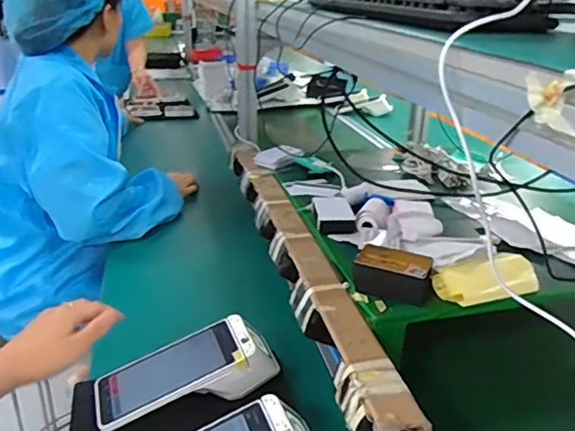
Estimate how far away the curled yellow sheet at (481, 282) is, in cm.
64.8
